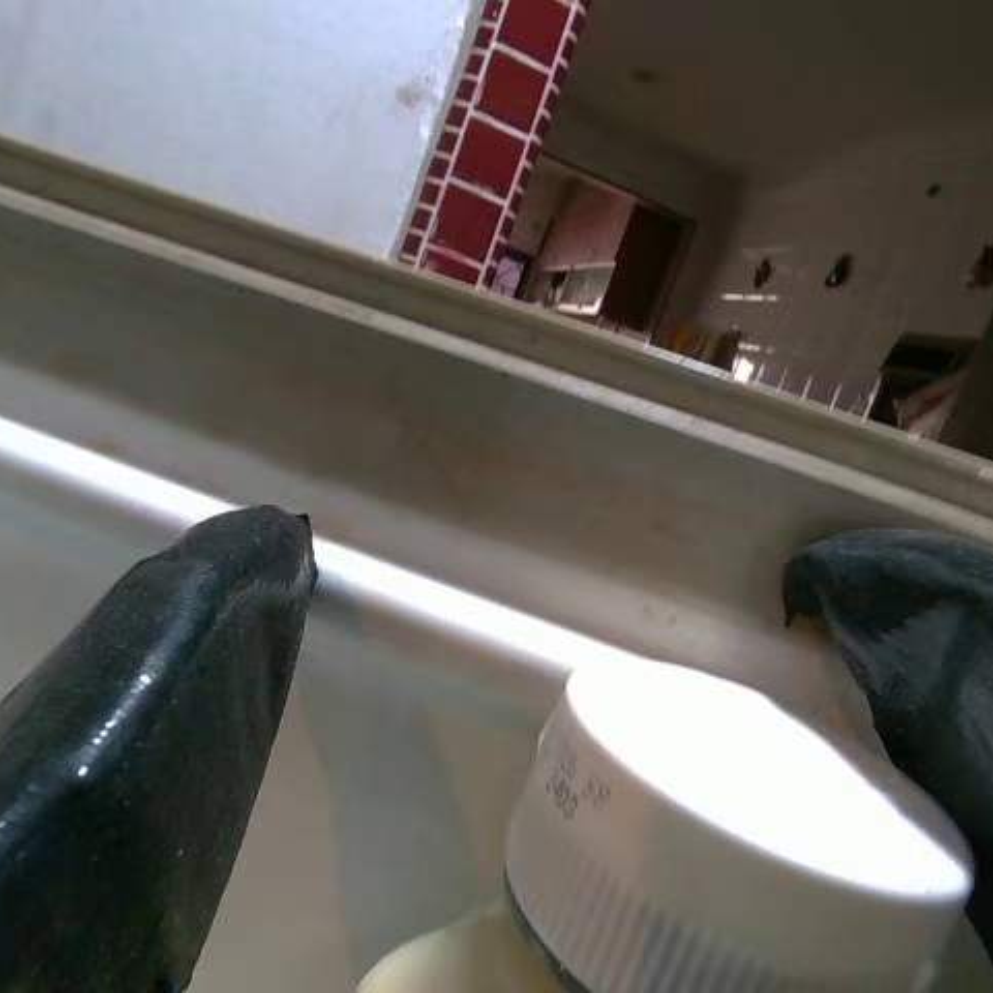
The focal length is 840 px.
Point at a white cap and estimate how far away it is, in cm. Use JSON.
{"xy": [706, 847], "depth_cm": 6.5}
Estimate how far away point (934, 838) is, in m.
0.066
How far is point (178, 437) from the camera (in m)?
0.121
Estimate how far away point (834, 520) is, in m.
0.100
